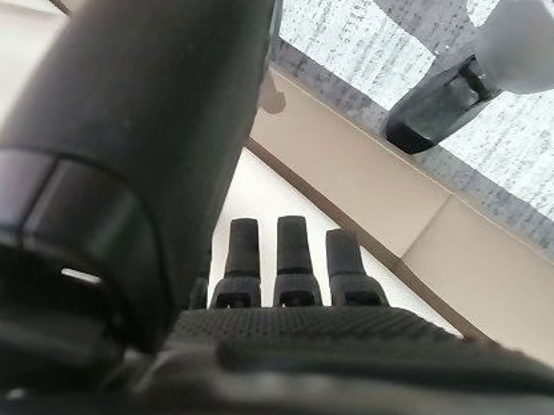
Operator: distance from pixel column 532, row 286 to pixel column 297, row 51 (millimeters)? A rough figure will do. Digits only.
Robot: 406
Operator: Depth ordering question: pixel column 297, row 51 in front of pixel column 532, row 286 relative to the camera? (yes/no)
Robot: no
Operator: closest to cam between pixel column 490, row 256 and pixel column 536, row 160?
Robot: pixel column 490, row 256
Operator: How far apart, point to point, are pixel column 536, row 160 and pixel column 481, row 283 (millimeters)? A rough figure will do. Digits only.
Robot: 280
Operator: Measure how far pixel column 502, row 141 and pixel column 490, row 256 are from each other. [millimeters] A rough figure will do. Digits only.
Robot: 255
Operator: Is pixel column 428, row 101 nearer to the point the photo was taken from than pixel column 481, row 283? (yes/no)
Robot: no
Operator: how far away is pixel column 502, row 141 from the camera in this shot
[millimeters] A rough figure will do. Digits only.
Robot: 522
